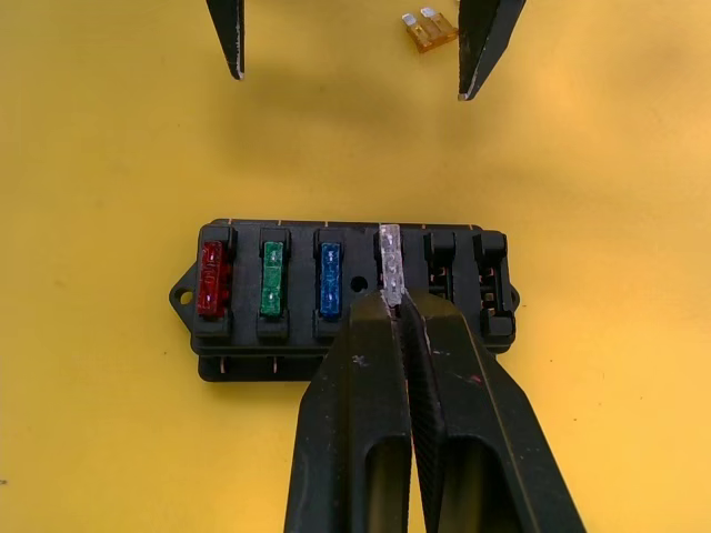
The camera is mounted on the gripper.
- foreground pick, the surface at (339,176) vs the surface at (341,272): The surface at (341,272)
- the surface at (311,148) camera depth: 15.4 cm
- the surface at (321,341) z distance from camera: 11.6 cm
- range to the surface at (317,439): 5.9 cm
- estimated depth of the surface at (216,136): 14.9 cm
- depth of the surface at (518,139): 16.2 cm
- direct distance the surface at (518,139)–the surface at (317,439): 14.2 cm
